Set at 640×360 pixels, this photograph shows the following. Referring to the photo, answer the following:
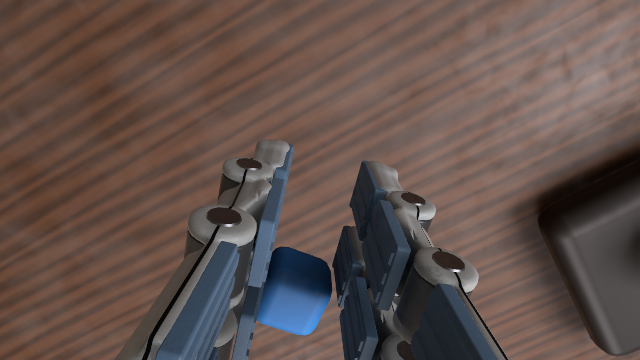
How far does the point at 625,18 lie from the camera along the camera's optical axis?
33.5 centimetres

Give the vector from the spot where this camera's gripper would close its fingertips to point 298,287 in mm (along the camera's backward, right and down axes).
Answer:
(-5, -6, 20)

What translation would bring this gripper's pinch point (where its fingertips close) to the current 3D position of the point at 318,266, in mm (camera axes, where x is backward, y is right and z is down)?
(-17, 1, 15)

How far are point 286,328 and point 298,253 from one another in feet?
0.092

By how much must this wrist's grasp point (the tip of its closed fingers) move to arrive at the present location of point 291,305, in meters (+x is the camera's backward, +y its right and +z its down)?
(-0.007, -0.008, 0.027)

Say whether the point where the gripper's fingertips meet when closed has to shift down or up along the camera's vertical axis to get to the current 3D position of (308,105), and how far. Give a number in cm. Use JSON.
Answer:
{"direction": "up", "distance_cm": 8.0}

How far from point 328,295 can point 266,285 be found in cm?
2.3

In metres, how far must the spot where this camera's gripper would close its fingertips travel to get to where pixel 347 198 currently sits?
0.241

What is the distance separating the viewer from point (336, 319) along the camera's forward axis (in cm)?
43.8

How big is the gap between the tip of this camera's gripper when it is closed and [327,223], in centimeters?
24.9

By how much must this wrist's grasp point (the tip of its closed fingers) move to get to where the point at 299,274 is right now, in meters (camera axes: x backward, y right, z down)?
(-0.007, -0.005, 0.016)

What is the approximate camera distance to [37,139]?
0.359 meters

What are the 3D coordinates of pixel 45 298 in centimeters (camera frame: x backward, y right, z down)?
(-41.9, -26.9, 11.6)

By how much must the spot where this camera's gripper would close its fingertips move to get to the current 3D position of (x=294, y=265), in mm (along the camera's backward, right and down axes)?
(-11, -7, 13)

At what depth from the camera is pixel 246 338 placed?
0.112 metres

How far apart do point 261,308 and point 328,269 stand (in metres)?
0.030

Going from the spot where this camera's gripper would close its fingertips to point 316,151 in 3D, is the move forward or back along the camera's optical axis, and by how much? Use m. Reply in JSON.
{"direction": "forward", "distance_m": 0.222}

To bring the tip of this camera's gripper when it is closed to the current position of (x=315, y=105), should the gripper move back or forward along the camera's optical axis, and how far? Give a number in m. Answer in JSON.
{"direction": "forward", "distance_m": 0.207}

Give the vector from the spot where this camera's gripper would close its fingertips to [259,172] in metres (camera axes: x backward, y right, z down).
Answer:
(0.025, -0.015, -0.021)

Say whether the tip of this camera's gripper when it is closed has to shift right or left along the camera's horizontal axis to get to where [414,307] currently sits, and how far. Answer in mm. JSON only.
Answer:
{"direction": "right", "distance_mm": 24}
